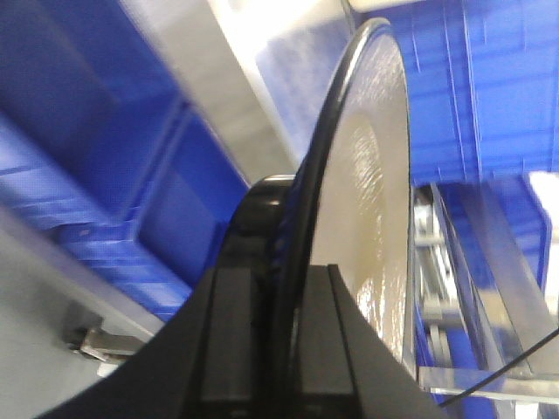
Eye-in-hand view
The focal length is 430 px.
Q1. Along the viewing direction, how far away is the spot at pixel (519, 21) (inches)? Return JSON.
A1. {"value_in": 25.3}

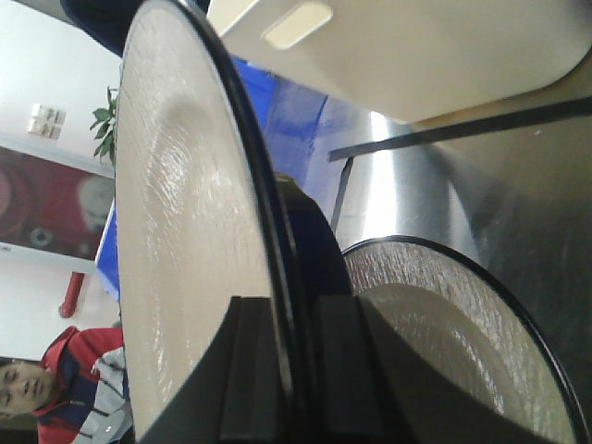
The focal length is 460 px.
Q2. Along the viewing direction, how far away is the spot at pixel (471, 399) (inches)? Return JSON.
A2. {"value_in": 2.9}

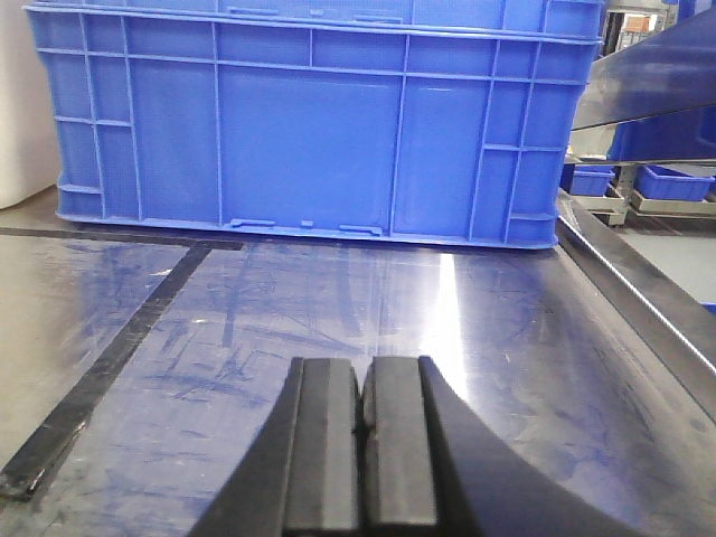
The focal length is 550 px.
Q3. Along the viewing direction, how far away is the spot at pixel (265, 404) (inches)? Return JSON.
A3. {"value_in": 10.3}

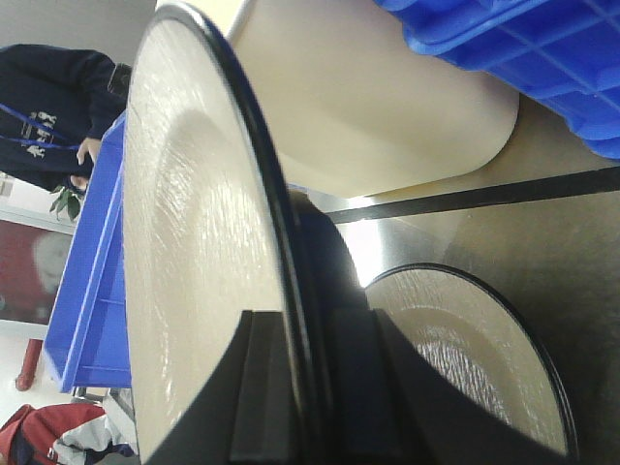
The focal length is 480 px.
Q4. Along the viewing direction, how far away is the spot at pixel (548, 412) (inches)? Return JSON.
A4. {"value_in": 10.1}

